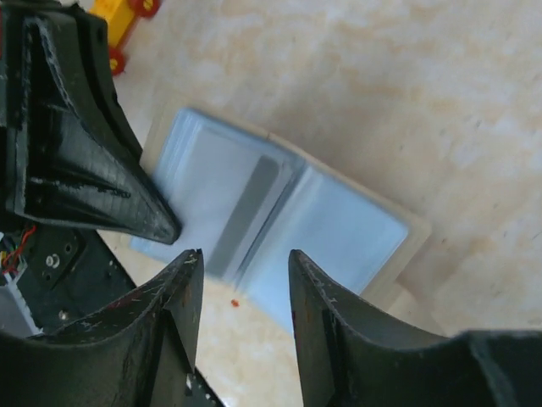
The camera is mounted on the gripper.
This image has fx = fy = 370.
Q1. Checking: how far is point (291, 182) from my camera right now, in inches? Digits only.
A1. 8

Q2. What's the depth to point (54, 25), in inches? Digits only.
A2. 6

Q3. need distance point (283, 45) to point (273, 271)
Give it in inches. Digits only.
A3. 7

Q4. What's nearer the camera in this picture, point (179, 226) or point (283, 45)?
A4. point (179, 226)

